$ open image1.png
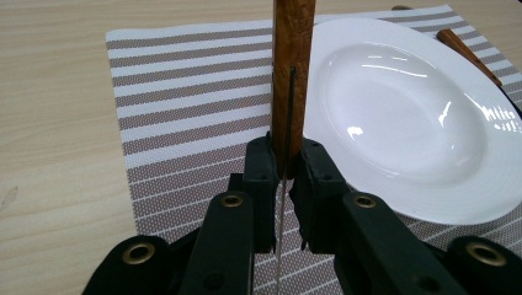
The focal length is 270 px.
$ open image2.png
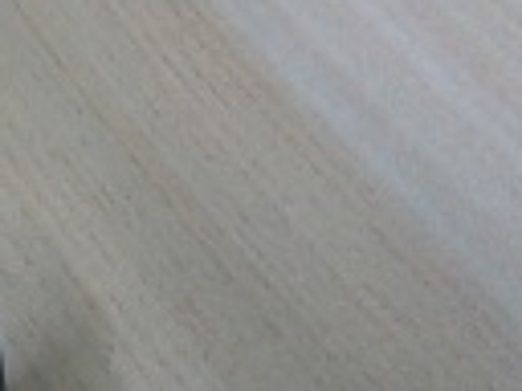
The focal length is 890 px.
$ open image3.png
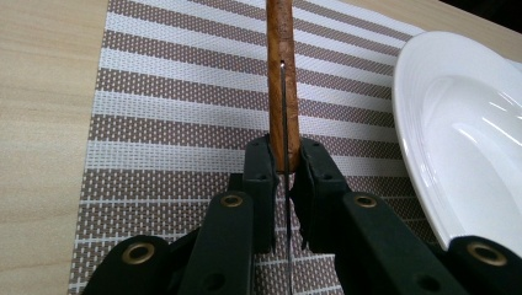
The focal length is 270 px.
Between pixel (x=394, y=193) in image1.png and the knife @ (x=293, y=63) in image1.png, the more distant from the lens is pixel (x=394, y=193) in image1.png.
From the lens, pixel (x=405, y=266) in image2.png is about 103 mm away.
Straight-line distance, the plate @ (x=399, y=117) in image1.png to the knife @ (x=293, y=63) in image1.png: 205 mm.
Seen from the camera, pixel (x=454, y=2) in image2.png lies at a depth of 118 mm.
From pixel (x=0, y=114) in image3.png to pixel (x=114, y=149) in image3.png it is 38 mm.
